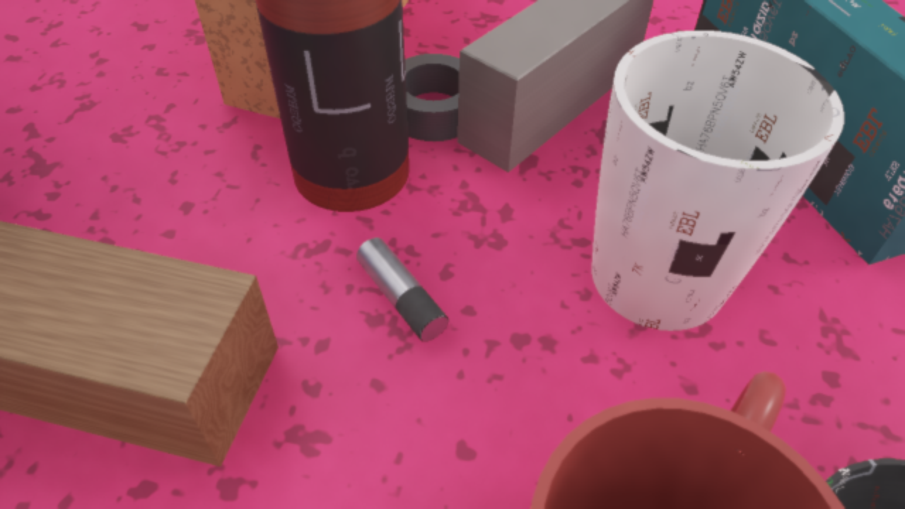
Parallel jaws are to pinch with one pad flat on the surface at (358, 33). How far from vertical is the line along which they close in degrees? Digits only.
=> 89
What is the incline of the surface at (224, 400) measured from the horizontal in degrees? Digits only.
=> 90
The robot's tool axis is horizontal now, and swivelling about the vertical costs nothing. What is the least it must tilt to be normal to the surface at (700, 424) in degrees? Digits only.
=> 0
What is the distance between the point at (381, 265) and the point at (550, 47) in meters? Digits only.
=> 0.127
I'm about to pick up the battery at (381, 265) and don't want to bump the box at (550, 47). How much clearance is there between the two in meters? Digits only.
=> 0.077
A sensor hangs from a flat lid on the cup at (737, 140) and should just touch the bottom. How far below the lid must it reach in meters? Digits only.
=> 0.091
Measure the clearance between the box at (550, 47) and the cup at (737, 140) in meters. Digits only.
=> 0.054
